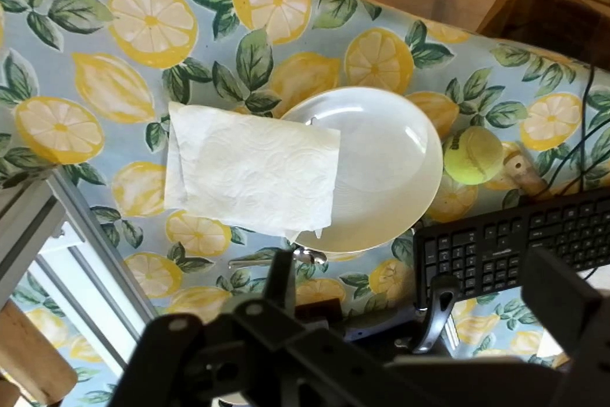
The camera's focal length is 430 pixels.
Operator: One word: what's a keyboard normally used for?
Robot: Typing
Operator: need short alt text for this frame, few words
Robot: Tabletop with lemon-print cloth, seen past a gripper
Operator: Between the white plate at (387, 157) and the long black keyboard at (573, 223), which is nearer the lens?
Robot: The white plate
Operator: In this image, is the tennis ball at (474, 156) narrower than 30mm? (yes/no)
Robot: No
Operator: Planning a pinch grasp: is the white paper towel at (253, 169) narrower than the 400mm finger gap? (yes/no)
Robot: Yes
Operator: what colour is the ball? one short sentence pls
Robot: The ball is yellow-green.
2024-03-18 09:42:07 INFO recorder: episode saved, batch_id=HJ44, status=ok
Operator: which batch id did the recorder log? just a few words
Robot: Batch ID HJ44
